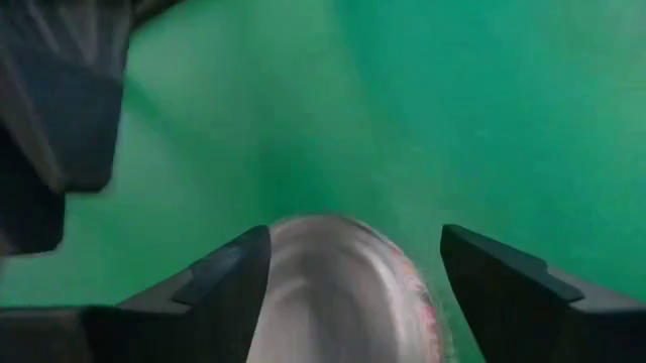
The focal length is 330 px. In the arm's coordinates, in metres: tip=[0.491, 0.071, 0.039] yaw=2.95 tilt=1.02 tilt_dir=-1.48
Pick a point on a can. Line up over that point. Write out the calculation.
Can: pixel (348, 312)
Going straight down, the gripper lands at: (387, 268)
Error right in the picture ≈ -0.017 m
Error up in the picture ≈ -0.016 m
Picture right, in the arm's axes = (cos(yaw), sin(yaw)) = (cos(2.95), sin(2.95)) = (-0.982, 0.190)
Picture up, in the arm's axes = (-sin(yaw), cos(yaw)) = (-0.190, -0.982)
Move = error right × picture right + error up × picture up = -0.017 × (-0.982, 0.190) + (-0.016) × (-0.190, -0.982) = (0.020, 0.012) m
Target = tip + move = (0.491, 0.071) + (0.020, 0.012) = (0.511, 0.083) m
Distance to move = √(0.020² + 0.012²) = 0.023 m
Lined up already (within 0.02 m)? 0.023 ≥ 0.02, so no
